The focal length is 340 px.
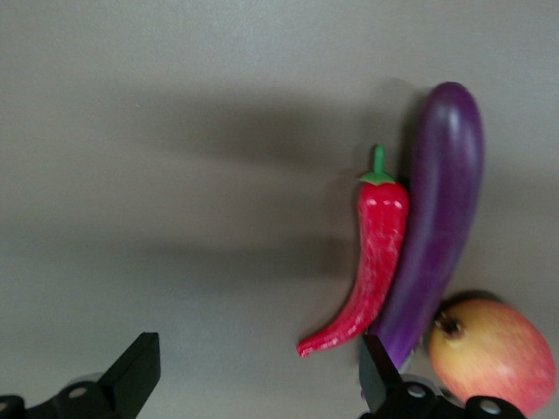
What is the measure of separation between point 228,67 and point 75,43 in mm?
80

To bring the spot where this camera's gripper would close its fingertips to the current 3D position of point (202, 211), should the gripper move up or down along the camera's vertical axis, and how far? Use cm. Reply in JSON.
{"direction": "up", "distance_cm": 6.3}

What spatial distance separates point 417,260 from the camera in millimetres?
207

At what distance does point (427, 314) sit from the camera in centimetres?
22.6

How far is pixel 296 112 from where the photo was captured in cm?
19.7

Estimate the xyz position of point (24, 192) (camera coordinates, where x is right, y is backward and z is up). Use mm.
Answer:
(-159, -207, 13)

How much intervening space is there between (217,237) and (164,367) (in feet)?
0.428

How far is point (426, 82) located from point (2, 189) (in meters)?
0.262

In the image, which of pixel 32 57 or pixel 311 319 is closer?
pixel 32 57

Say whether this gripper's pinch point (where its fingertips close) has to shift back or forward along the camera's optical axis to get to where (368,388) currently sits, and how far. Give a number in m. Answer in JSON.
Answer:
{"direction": "back", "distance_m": 0.031}

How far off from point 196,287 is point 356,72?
177 mm

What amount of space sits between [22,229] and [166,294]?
10.1cm

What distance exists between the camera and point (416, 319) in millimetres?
225

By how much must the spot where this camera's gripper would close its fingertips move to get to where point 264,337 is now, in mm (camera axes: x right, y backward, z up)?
(-4, -103, -36)

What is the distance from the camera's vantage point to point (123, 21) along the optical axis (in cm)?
17.2

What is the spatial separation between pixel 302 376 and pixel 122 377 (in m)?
0.205

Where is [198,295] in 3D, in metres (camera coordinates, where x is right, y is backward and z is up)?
(-0.061, -0.247, -0.060)

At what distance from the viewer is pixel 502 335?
217mm

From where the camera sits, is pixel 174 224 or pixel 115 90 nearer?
pixel 115 90

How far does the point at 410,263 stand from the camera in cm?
21.0

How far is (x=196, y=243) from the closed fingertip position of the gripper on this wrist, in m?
0.090

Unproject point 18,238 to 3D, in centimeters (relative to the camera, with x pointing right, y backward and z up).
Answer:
(-17.2, -21.9, -1.7)

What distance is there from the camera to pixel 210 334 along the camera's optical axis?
26.3 cm

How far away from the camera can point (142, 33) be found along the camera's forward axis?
0.575ft

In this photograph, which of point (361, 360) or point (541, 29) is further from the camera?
point (541, 29)

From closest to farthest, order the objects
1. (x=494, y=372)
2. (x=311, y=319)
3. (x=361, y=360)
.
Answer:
(x=361, y=360) < (x=494, y=372) < (x=311, y=319)

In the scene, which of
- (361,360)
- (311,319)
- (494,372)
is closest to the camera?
(361,360)
